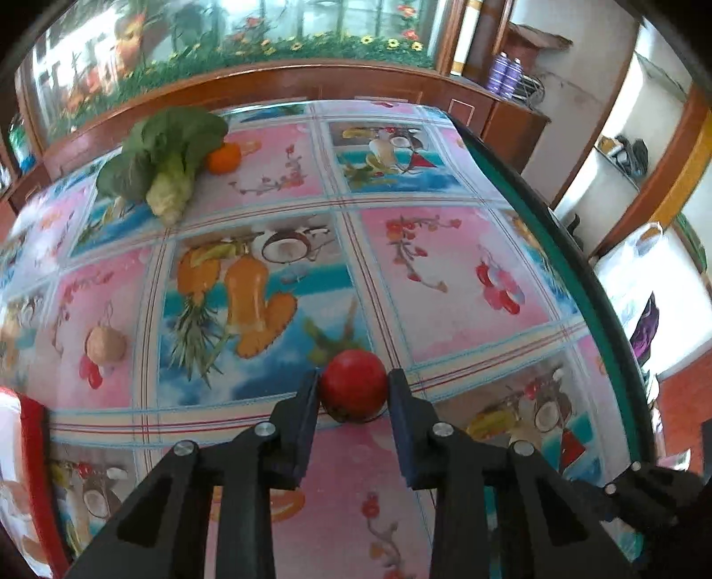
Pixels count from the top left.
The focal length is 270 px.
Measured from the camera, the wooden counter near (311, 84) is 74.0 cm away.
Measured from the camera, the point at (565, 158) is 81.2 cm away.
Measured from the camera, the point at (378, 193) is 21.7 cm away.
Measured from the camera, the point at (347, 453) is 11.6 cm away.
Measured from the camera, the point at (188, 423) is 11.2 cm away.
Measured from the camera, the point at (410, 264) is 17.9 cm away.
